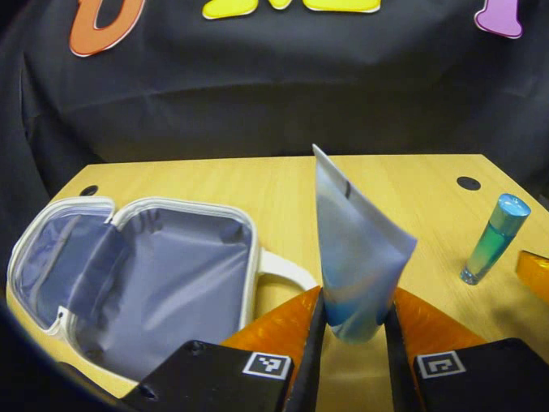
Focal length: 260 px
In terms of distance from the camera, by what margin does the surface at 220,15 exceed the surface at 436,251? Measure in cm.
The surface at 220,15 is farther by 7 cm.
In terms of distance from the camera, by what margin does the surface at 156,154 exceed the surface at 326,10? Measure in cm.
The surface at 156,154 is farther by 24 cm.
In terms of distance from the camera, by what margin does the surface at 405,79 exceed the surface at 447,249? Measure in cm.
The surface at 405,79 is farther by 12 cm.
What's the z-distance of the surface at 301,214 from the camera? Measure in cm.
The surface at 301,214 sits about 40 cm away.
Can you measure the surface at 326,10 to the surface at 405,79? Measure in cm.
Looks like 23 cm.
